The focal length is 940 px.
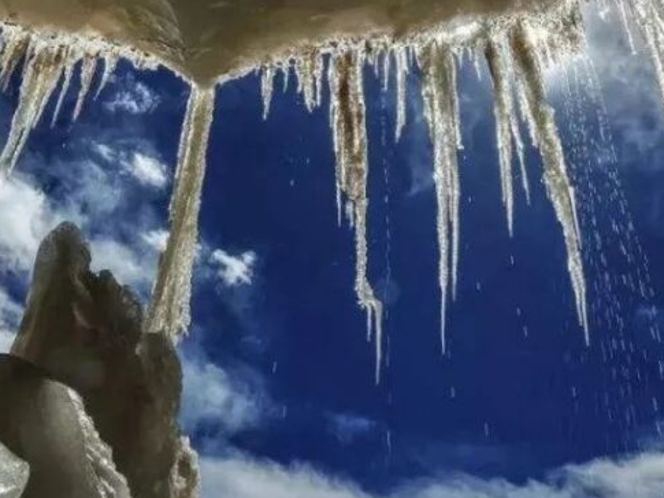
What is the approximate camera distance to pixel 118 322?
486 cm

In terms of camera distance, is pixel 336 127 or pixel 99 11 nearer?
pixel 99 11

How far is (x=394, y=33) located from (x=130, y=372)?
2.11 meters

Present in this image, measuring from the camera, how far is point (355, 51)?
4975 mm

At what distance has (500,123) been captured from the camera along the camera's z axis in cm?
530

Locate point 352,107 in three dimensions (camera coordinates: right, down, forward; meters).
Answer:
(0.12, -0.81, 5.40)

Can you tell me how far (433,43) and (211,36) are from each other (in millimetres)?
1242

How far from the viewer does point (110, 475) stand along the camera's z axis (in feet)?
11.9

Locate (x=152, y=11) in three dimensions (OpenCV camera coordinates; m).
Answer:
(-0.85, -1.12, 4.52)

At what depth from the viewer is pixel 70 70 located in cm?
579

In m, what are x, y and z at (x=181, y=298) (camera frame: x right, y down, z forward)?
(-0.93, 0.31, 5.85)

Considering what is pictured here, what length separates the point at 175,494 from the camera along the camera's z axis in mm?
4713

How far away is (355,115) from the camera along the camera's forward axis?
5.43 meters

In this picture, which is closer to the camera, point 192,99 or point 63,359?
point 63,359

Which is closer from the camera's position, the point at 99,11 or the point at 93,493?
the point at 93,493

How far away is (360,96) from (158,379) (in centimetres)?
194

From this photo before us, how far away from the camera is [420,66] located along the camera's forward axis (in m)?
5.16

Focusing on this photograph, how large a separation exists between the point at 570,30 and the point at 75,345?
3.05 meters

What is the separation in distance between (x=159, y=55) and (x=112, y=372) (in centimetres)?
165

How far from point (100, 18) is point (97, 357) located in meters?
1.68

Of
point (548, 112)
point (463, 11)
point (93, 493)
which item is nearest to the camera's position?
point (93, 493)

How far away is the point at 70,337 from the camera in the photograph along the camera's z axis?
4798 millimetres

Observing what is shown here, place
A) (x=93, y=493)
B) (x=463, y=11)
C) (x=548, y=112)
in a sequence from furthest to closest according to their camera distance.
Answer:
(x=548, y=112) → (x=463, y=11) → (x=93, y=493)
